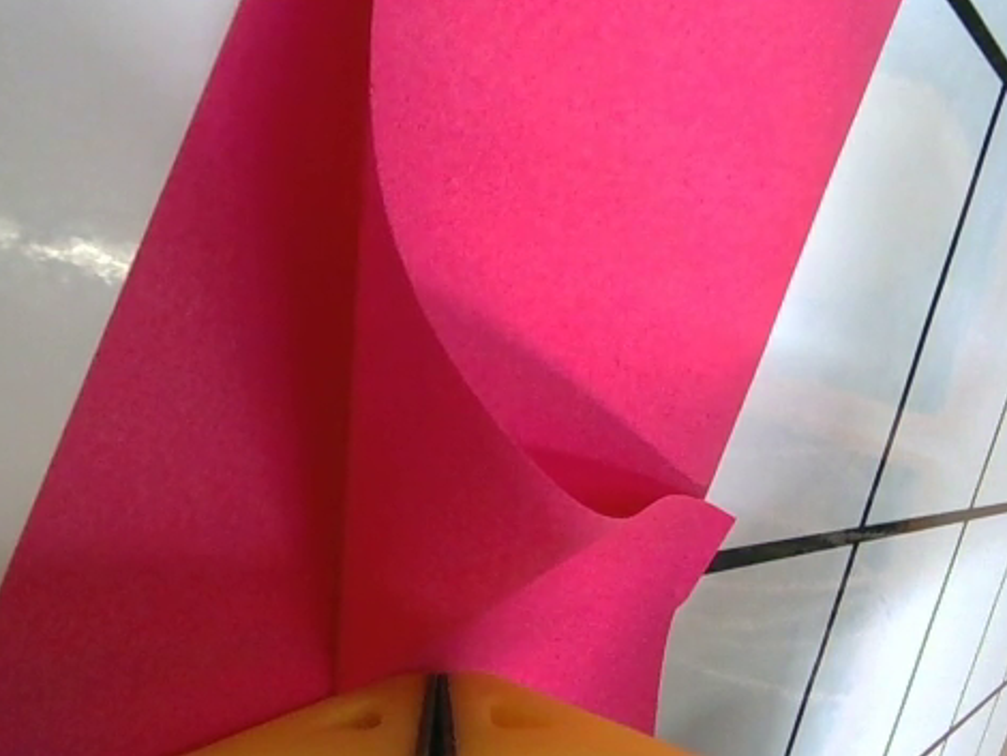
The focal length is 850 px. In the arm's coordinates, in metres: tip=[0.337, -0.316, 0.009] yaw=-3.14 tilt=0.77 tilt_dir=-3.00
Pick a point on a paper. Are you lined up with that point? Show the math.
Paper: pixel (410, 401)
Spot straight below the gripper: (426, 703)
Offset right in the picture ≈ -0.004 m
Offset up in the picture ≈ 0.038 m
Picture right, in the arm's axes = (cos(yaw), sin(yaw)) = (cos(-3.14), sin(-3.14)) = (-1.000, -0.002)
Picture up, in the arm's axes = (-sin(yaw), cos(yaw)) = (0.002, -1.000)
Move = offset right × picture right + offset up × picture up = -0.004 × (-1.000, -0.002) + 0.038 × (0.002, -1.000) = (0.004, -0.038) m
Goal = tip + move = (0.337, -0.316) + (0.004, -0.038) = (0.341, -0.354) m
Length of the move = √(0.004² + (-0.038)²) = 0.038 m
Lined up (within 0.02 m)? 0.038 ≥ 0.02, so no
